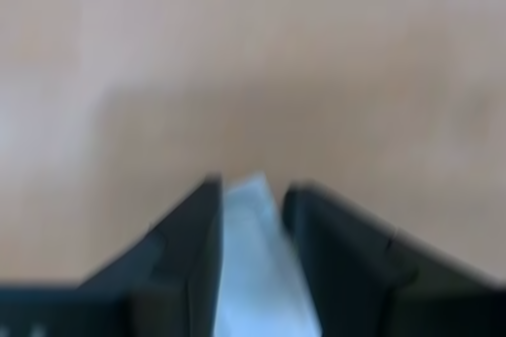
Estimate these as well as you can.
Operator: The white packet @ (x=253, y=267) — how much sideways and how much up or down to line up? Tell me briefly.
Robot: Correction is 3 mm to the left and 17 mm down.
